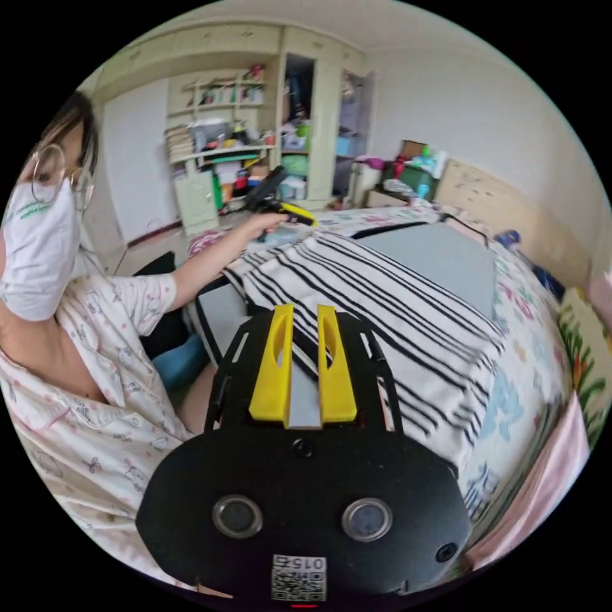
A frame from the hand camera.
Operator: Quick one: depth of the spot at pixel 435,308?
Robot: 0.41m
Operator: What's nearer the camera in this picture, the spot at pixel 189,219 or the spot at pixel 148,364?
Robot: the spot at pixel 148,364
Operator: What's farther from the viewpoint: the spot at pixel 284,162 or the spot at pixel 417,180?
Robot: the spot at pixel 284,162
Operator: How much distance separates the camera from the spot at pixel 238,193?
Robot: 2.86m
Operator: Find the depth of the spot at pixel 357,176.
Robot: 2.61m
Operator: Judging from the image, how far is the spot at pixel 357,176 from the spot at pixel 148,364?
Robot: 3.68m
